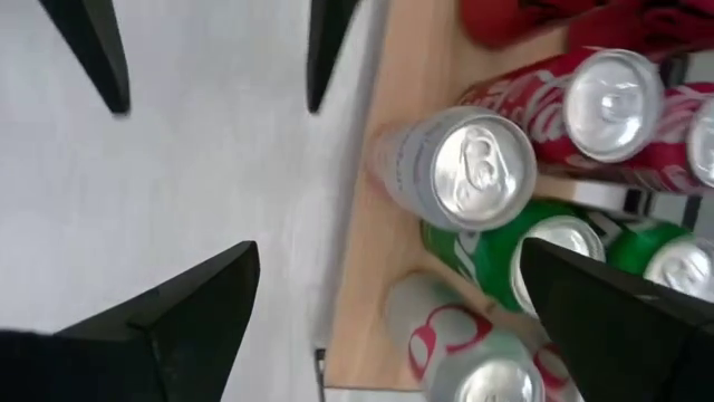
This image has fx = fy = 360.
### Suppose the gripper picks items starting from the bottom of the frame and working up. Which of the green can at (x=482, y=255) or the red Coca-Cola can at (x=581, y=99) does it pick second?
the red Coca-Cola can

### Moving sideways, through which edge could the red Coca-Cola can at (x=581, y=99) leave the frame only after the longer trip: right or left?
left

